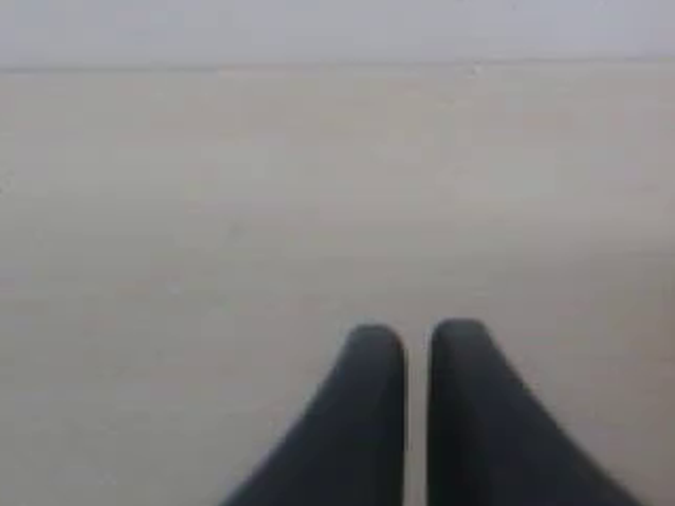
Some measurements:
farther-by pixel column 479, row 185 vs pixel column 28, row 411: 126mm.
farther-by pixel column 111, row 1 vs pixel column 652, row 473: 297mm.
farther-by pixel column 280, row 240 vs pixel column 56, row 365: 68mm.
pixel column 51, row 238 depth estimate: 533mm.
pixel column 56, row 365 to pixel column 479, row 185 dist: 234mm.
